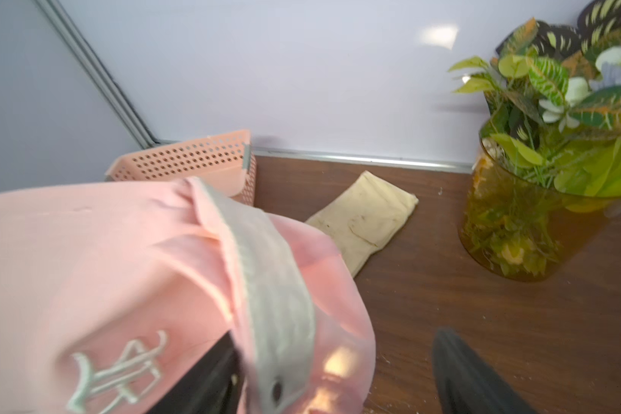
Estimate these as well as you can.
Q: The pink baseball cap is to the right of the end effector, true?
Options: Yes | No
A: No
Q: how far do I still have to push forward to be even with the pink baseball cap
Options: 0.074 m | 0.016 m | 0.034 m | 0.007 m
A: 0.034 m
